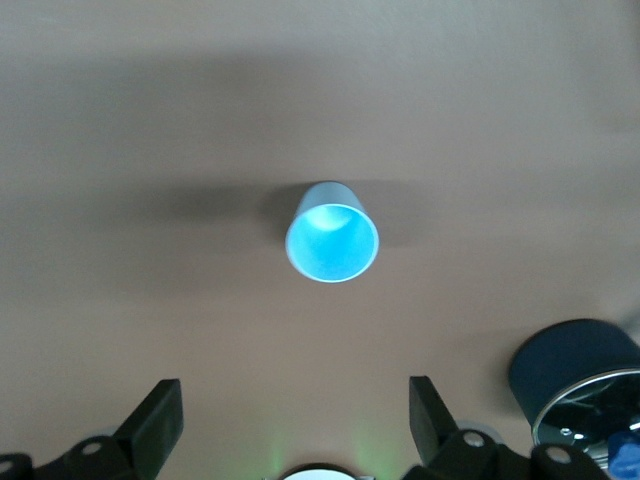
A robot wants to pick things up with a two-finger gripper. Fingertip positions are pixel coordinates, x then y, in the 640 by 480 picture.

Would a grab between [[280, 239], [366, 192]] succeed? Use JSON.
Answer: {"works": true}

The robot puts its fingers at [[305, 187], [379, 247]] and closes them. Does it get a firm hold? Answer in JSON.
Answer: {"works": true}

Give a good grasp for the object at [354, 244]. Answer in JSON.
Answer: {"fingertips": [[284, 218], [377, 214]]}

